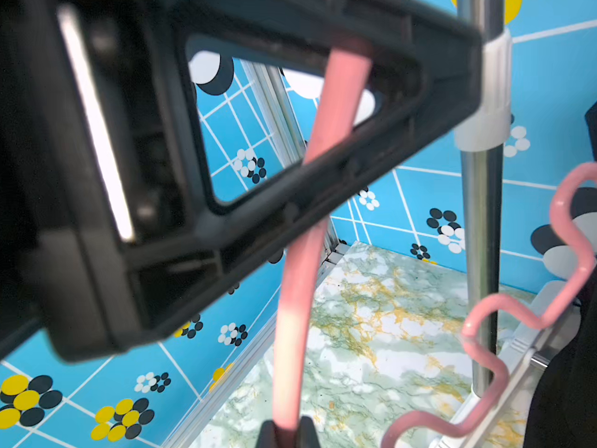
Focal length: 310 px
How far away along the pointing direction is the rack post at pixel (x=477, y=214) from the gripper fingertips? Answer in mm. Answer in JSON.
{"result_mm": 140}
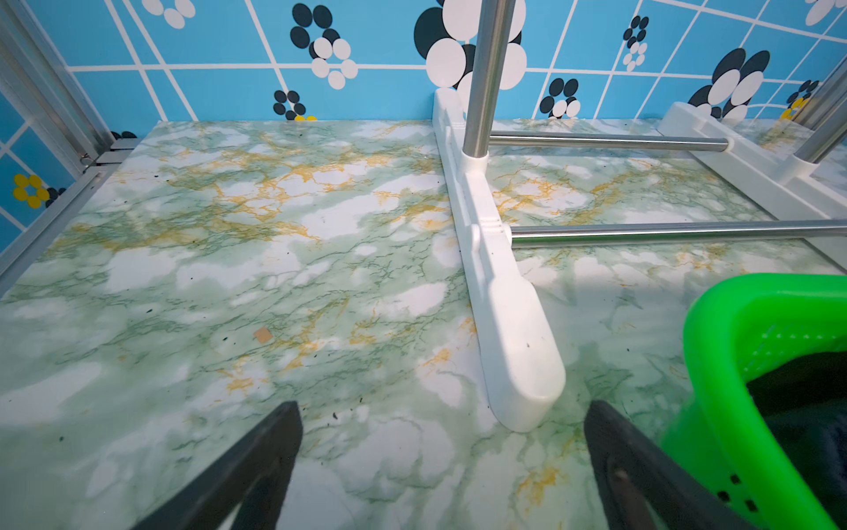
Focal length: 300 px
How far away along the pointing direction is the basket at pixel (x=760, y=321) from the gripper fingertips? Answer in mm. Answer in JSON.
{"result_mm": 49}
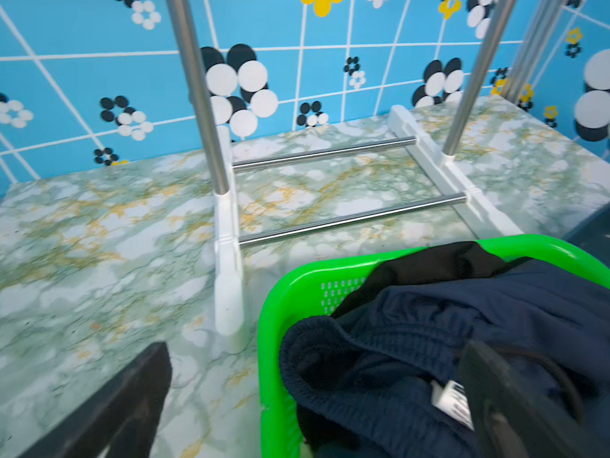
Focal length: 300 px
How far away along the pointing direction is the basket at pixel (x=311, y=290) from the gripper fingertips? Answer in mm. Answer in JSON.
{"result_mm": 178}
